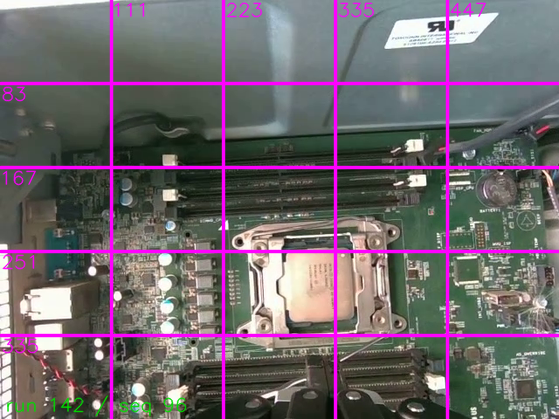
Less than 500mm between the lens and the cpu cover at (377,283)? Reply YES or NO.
YES
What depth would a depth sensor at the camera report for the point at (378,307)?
Roughly 208mm from the viewpoint.
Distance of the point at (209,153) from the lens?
I'd say 217mm.
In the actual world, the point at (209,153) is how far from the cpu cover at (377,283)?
I get 129mm.
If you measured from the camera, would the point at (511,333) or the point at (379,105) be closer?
The point at (379,105) is the nearer one.
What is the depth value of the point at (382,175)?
Depth: 213mm.
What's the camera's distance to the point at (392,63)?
Looks like 130mm.
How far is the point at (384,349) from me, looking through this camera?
Somewhere near 209mm.
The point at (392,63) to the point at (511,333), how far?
I get 182mm.
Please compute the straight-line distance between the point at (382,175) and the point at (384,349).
Around 106mm, point to point.
